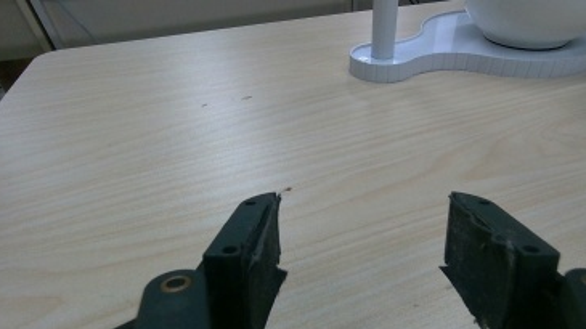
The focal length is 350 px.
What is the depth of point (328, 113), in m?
0.256
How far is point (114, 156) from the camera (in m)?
0.217
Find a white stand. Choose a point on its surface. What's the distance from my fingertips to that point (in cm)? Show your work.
Where the fingertips would meet: at (365, 215), depth: about 11.4 cm
White stand: at (450, 45), depth: about 31.7 cm
Ahead = object depth - fingertip depth = 31.7 - 11.4 = 20.3 cm
Right of the fingertips: about 9.5 cm
Down from the fingertips: about -14.2 cm
Total distance = sqrt(ahead^2 + right^2 + down^2) = sqrt(20.3^2 + 9.5^2 + (-14.2)^2) = 26.5 cm
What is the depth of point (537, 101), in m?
0.267
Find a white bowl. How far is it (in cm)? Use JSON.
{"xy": [530, 24], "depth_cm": 28.2}
